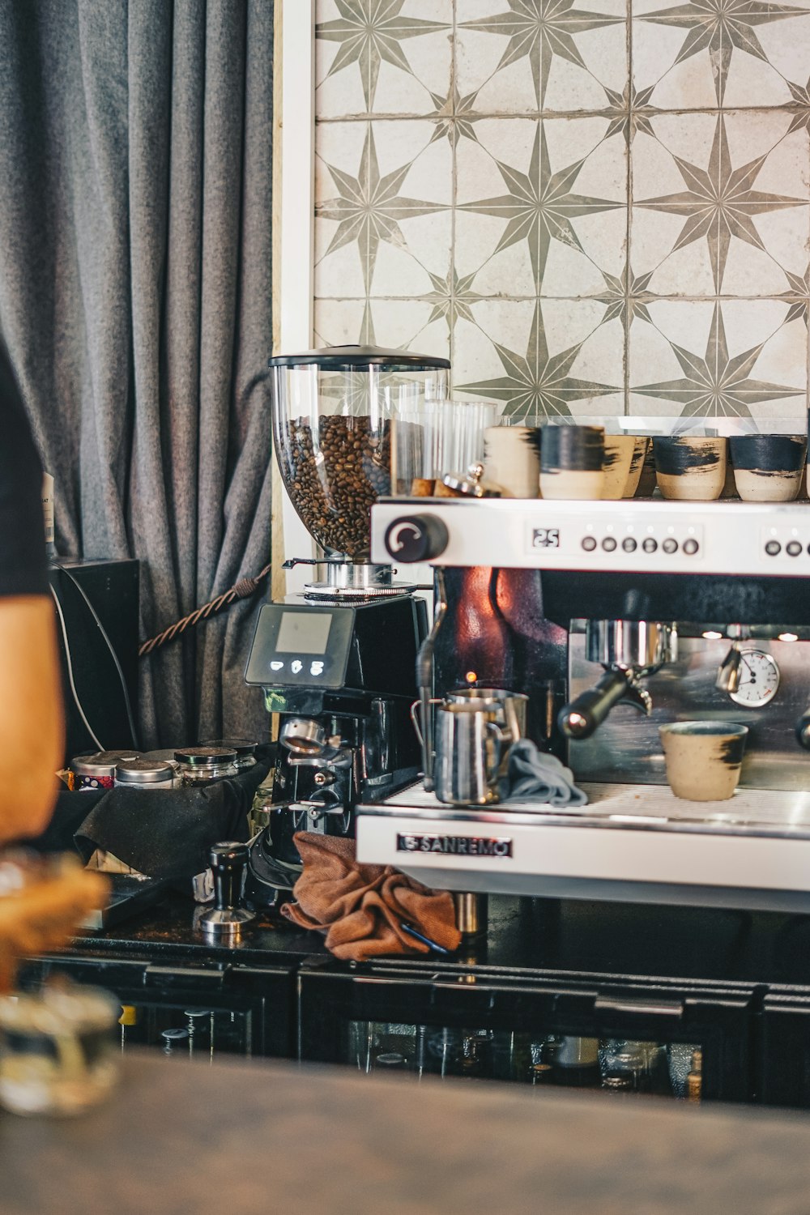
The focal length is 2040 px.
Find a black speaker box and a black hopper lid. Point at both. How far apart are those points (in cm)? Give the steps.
Black speaker box: at (91, 651), depth ≈ 246.8 cm
Black hopper lid: at (360, 359), depth ≈ 217.8 cm
Gap in the image plane ≈ 46.0 cm
Depth gap = 246.8 - 217.8 = 29.0 cm
Straight-line distance = sqrt(gap in the image plane^2 + depth gap^2) = sqrt(46.0^2 + 29.0^2) = 54.4 cm
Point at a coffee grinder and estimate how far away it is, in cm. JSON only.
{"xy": [343, 609], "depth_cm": 209.2}
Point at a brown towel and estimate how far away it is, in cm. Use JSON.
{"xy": [364, 903], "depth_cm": 202.2}
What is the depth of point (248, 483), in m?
2.575
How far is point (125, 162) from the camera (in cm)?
258.5
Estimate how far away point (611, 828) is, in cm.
191.9
